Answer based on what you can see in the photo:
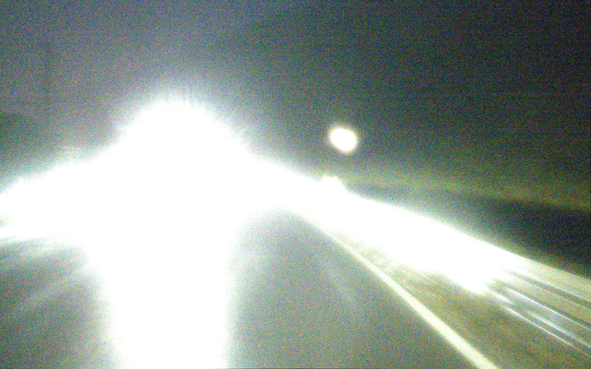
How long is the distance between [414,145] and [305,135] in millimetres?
4134

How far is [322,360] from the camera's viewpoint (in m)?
8.46

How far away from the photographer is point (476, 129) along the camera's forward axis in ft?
132

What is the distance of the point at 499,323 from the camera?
9.82 meters

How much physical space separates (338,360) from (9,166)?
79.1 ft

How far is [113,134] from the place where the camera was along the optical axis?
56055mm

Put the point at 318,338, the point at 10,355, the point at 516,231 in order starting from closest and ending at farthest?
1. the point at 10,355
2. the point at 318,338
3. the point at 516,231

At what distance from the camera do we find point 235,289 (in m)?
13.2

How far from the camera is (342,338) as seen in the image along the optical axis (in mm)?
9425

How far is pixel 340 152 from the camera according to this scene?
131ft

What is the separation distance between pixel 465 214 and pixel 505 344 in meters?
15.2

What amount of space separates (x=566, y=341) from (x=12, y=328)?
5197mm

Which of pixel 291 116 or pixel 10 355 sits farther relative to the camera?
pixel 291 116

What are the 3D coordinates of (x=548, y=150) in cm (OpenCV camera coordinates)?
(631, -74, 2610)

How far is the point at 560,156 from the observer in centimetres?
2406

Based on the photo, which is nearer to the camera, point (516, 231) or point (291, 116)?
point (516, 231)

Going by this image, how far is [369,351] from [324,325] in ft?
5.14

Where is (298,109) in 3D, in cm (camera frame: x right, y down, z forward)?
(17, -269, 3978)

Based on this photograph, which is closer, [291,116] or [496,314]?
[496,314]

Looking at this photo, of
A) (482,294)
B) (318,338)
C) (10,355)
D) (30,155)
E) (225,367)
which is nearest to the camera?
(225,367)

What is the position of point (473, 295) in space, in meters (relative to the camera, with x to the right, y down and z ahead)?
(1.96, 1.24, 11.52)

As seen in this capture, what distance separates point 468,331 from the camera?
385 inches

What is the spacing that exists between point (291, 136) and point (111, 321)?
1177 inches
